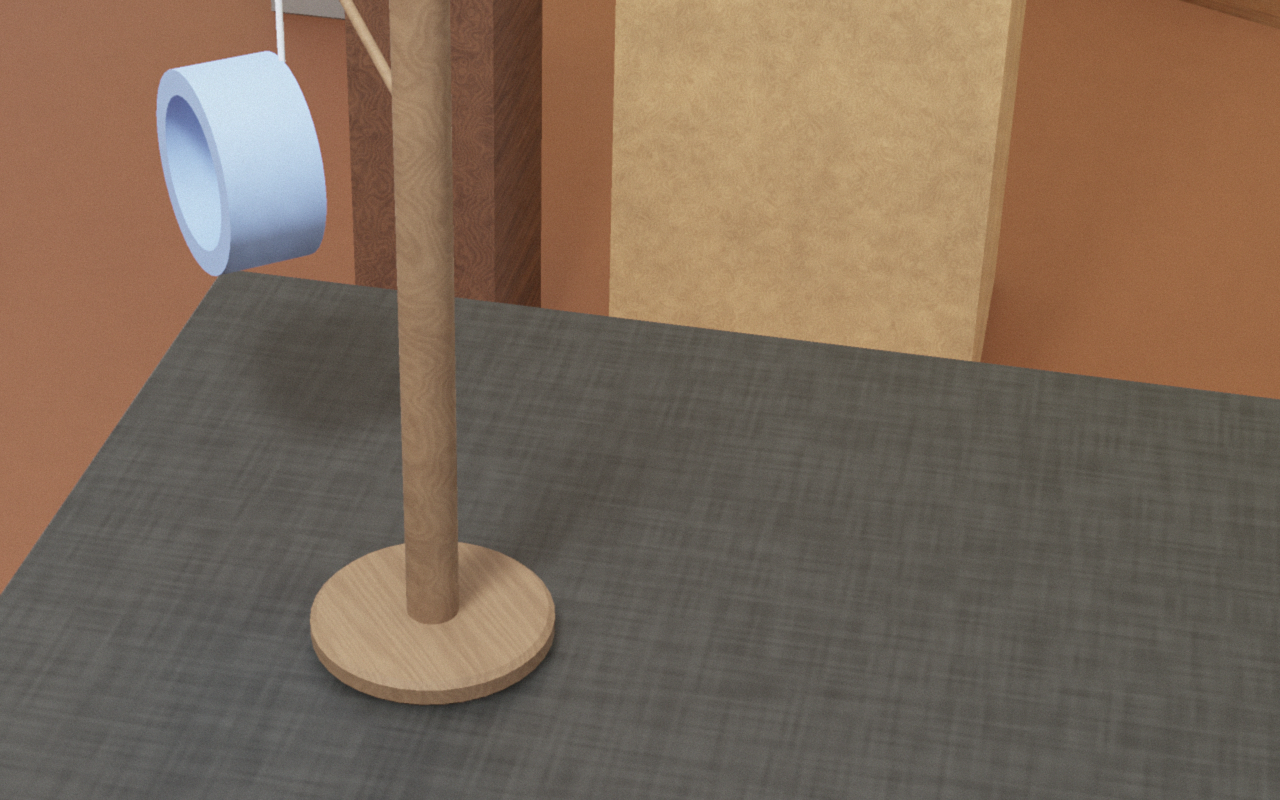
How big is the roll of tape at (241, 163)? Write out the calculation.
Physical span ≈ 9.8 cm
Opposite edges: (221, 60), (262, 265)
Span in pixels = sqrt((262 - 221)^2 + (265 - 60)^2) = 209 px
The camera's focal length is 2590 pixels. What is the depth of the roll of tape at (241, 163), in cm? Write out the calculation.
Distance from the camera = focal length * physical span / span in pixels = 2590 * 9.8 / 209 = 121.4 cm
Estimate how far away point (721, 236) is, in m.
2.391
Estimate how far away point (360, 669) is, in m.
1.186
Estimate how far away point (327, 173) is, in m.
3.065
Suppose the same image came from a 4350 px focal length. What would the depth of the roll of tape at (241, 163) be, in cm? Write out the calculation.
Distance from the camera = focal length * physical span / span in pixels = 4350 * 9.8 / 209 = 204.0 cm
